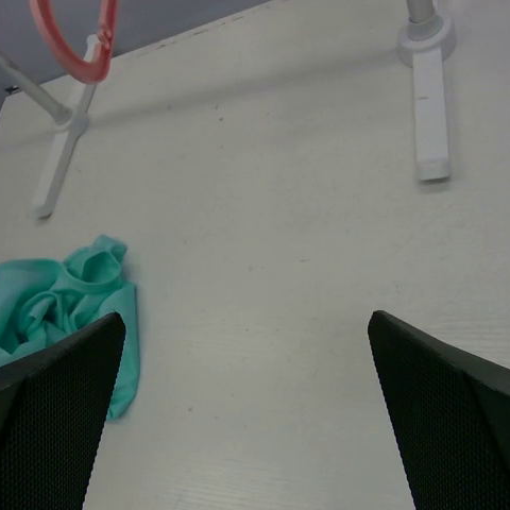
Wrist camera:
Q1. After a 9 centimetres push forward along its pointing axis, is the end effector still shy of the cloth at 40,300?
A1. Yep.

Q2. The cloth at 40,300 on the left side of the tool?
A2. Yep.

